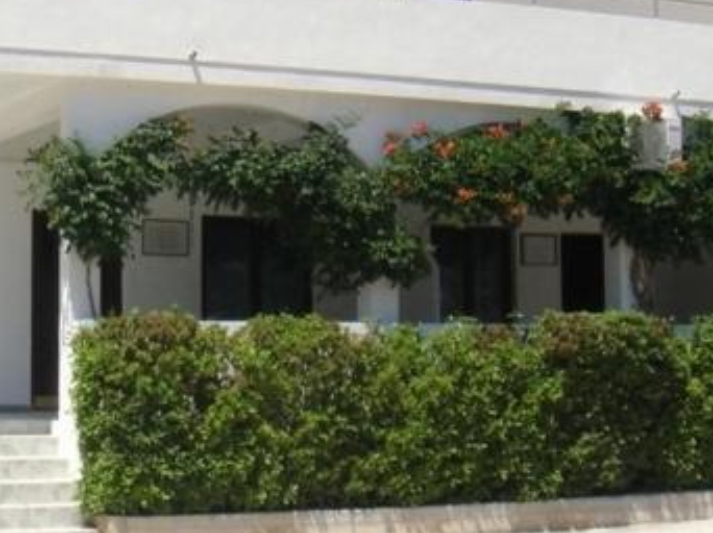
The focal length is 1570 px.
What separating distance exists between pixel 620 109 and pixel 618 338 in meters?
2.91

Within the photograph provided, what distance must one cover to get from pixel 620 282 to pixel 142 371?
591 cm

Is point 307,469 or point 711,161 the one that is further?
point 711,161

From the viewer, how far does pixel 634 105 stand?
54.3ft

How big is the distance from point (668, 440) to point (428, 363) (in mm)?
2702

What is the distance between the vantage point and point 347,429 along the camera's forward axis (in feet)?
43.6

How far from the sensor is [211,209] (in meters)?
16.9

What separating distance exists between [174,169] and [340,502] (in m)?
3.23

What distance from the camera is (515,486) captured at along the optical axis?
46.8 ft

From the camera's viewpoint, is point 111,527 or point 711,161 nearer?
point 111,527

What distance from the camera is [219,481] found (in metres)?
12.6

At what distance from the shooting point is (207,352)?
12783mm

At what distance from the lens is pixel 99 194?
13.2 m

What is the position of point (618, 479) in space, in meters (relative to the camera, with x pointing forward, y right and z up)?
(14.78, 2.40, -1.97)

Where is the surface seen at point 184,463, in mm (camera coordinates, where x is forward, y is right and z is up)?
(12461, -1371, -1575)

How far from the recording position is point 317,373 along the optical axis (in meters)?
13.3

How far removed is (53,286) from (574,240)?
20.9 feet

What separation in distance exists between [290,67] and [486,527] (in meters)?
4.55

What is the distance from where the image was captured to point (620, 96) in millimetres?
16494

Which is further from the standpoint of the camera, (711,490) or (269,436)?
(711,490)

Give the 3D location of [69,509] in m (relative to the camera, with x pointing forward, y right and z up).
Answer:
(12.52, -2.31, -1.97)
